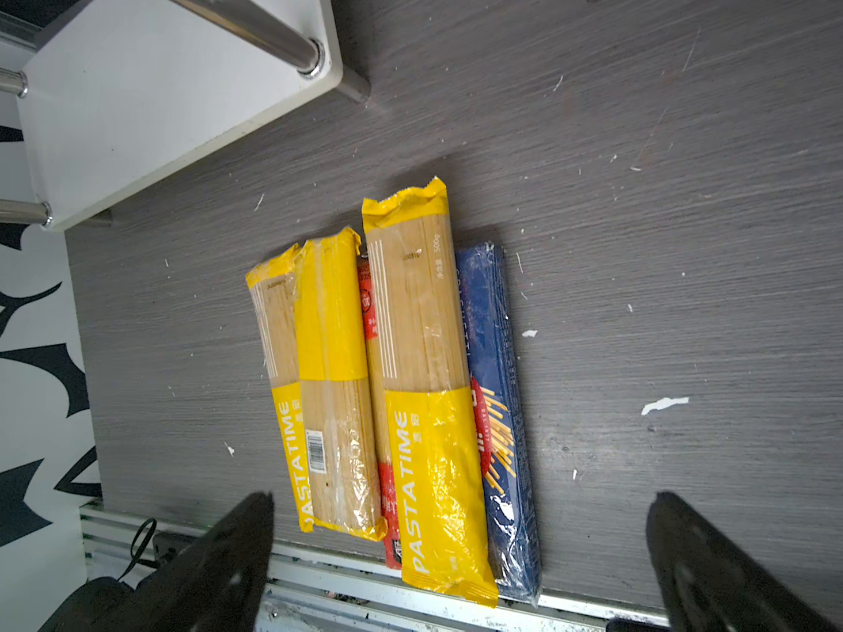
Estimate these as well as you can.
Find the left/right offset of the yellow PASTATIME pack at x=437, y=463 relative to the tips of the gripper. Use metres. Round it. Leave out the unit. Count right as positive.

-0.03

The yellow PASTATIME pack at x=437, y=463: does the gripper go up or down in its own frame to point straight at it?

down

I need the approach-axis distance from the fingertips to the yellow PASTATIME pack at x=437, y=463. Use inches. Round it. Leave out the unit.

6

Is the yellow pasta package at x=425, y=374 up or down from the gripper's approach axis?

down

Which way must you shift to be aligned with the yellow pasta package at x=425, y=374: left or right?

left

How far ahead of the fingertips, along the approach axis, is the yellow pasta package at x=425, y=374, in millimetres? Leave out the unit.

184

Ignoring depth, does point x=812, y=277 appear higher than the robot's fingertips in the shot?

yes

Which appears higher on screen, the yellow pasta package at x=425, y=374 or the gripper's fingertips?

the yellow pasta package at x=425, y=374

